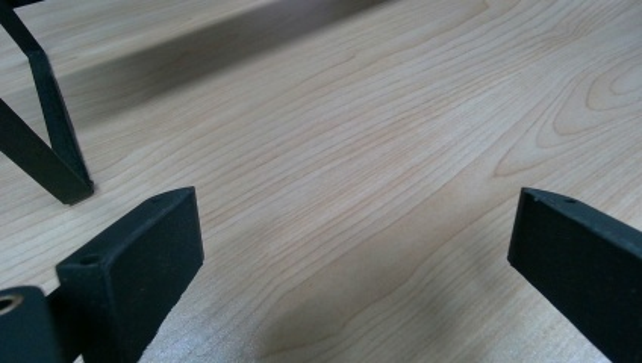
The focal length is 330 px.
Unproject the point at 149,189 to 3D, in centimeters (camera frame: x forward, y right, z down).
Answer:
(21.7, -11.4, 0.5)

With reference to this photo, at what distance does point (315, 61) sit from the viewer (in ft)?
1.005

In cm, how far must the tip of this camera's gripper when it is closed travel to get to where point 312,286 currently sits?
7.5

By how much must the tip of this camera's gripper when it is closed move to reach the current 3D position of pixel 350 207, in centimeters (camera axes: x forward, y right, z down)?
(8.7, 0.8, 0.8)

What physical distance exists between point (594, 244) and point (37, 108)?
0.368 meters

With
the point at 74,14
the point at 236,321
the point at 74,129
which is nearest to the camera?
the point at 236,321

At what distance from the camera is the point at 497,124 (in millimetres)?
239

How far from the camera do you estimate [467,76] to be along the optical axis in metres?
0.279

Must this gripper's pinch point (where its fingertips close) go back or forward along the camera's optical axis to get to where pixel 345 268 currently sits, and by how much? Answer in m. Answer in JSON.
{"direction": "forward", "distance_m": 0.062}

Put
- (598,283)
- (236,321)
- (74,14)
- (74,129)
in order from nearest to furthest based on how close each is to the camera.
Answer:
(598,283) → (236,321) → (74,129) → (74,14)

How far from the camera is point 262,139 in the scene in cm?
24.2

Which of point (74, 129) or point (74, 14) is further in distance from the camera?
point (74, 14)

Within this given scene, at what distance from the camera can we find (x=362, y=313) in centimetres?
16.0

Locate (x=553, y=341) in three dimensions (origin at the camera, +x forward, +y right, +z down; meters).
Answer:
(0.148, 0.105, 0.072)

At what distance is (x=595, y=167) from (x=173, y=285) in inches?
9.86

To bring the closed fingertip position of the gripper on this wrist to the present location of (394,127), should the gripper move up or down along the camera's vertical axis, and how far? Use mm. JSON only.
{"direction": "up", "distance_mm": 48}

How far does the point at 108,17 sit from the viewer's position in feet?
1.292

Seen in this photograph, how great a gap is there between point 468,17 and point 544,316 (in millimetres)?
306

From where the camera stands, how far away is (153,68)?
31.1 centimetres

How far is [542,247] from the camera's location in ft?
0.285

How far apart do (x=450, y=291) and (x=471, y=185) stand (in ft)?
0.241

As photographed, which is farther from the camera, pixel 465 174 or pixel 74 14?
pixel 74 14

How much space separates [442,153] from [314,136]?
91 mm

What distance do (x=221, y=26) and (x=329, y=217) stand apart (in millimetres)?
278

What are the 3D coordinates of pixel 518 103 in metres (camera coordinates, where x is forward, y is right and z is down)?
(0.252, 0.153, -0.061)

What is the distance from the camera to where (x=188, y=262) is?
89 millimetres

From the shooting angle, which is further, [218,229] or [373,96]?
[373,96]
